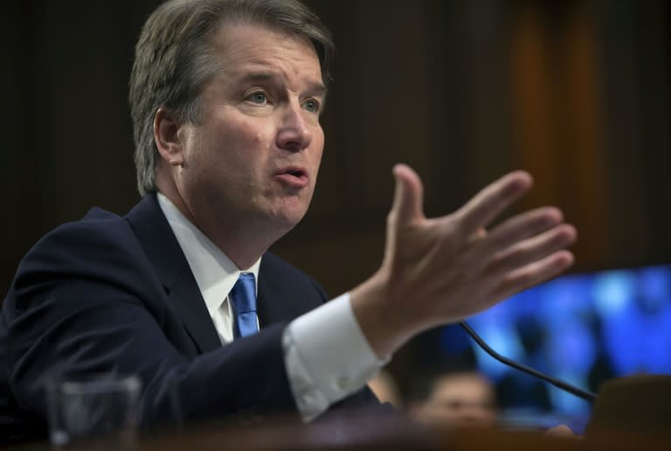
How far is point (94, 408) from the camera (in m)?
1.551
